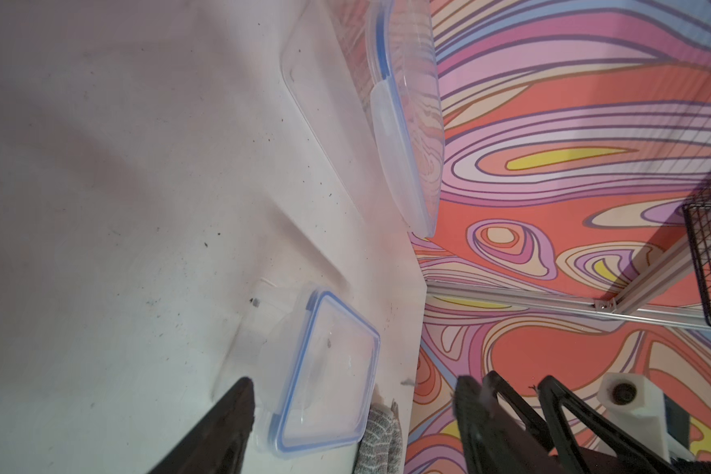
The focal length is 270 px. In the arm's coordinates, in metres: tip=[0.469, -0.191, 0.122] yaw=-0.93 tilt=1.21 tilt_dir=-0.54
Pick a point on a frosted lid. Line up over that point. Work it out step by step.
Frosted lid: at (319, 419)
Spot straight below the gripper: (163, 341)
Error right in the image ≈ 0.056 m
Error up in the image ≈ -0.064 m
Image right, in the arm's axes = (cos(yaw), sin(yaw)) = (cos(-0.93), sin(-0.93)) = (0.598, -0.802)
Image up, in the arm's axes = (-sin(yaw), cos(yaw)) = (0.802, 0.598)
Move = error right × image right + error up × image up = 0.056 × (0.598, -0.802) + (-0.064) × (0.802, 0.598) = (-0.018, -0.083) m
Target = tip + move = (0.469, -0.191) + (-0.018, -0.083) = (0.451, -0.274) m
Length of the move = √((-0.018)² + (-0.083)²) = 0.085 m
Lined up before the move (within 0.02 m)? 0.085 ≥ 0.02, so no
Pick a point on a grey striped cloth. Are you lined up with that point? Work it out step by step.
Grey striped cloth: at (378, 462)
Spot straight below the gripper: (163, 341)
Error right in the image ≈ 0.246 m
Error up in the image ≈ -0.264 m
Image right, in the arm's axes = (cos(yaw), sin(yaw)) = (cos(-0.93), sin(-0.93)) = (0.598, -0.802)
Image up, in the arm's axes = (-sin(yaw), cos(yaw)) = (0.802, 0.598)
Move = error right × image right + error up × image up = 0.246 × (0.598, -0.802) + (-0.264) × (0.802, 0.598) = (-0.065, -0.355) m
Target = tip + move = (0.469, -0.191) + (-0.065, -0.355) = (0.404, -0.546) m
Length of the move = √((-0.065)² + (-0.355)²) = 0.361 m
Lined up (within 0.02 m)? 0.361 ≥ 0.02, so no
